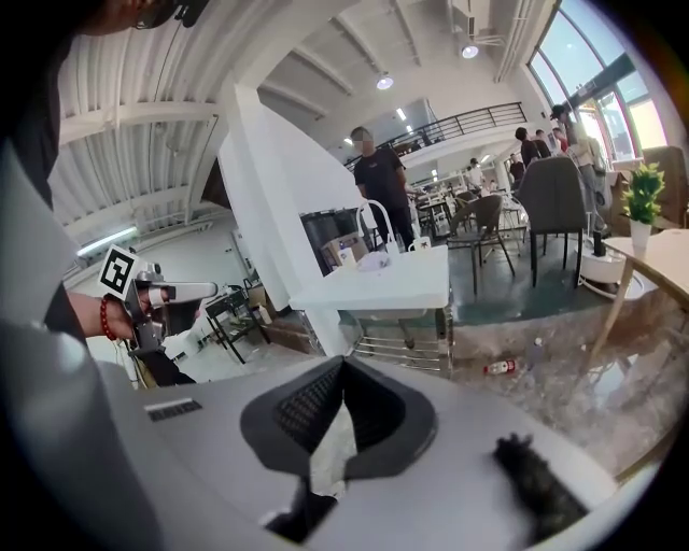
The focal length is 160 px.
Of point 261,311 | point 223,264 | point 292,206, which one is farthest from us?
point 223,264

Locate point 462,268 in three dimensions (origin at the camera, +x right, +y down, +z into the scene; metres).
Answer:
(1.228, -0.076, 1.522)

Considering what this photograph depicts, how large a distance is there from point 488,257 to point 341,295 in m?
1.866

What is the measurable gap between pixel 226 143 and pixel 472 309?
3.004 m

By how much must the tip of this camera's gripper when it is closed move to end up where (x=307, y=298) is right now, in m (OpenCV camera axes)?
(-0.174, 0.052, 0.615)

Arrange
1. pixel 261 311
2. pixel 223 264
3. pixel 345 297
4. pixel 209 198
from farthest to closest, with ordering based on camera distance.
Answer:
pixel 223 264 → pixel 209 198 → pixel 261 311 → pixel 345 297

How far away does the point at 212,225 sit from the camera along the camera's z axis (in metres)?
3.380

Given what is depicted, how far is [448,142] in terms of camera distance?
13.281ft

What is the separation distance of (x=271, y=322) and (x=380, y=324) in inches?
57.64

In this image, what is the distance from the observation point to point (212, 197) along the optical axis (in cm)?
239.2

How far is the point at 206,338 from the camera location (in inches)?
108.31

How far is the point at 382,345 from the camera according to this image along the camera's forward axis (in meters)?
1.140

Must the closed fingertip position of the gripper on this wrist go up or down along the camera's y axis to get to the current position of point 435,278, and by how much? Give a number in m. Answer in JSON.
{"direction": "up", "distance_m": 0.045}

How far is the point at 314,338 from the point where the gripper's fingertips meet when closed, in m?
0.837

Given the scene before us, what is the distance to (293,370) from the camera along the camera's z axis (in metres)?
0.087

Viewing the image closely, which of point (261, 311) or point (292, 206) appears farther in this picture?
point (261, 311)

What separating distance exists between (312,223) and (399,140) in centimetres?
627.7

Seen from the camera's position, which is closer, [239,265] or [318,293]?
[318,293]

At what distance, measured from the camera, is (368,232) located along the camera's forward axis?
2.487m

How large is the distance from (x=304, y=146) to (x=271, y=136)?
201.5 cm

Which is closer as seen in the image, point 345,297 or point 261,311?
point 345,297

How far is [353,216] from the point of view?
221.7 centimetres

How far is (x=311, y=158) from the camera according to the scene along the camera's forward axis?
2.660 m

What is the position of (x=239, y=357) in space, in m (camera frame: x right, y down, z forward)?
(-1.339, 1.025, 1.680)

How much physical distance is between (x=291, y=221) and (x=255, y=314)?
63.90 inches

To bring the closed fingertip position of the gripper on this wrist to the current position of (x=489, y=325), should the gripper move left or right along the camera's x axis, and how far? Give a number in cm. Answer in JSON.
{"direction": "right", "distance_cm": 83.2}

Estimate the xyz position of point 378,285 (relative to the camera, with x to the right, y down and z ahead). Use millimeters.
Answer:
(117, 38, 599)
